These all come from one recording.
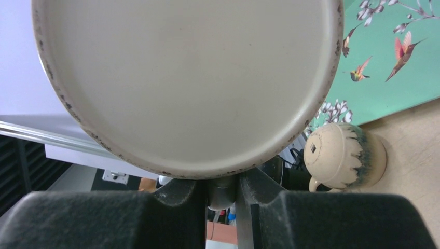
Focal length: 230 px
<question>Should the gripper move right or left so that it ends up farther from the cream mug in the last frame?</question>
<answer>Left</answer>
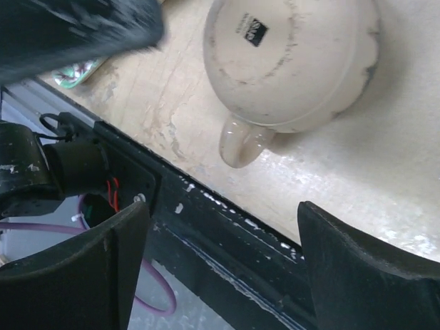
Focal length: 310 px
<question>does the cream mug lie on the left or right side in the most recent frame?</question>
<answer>Right</answer>
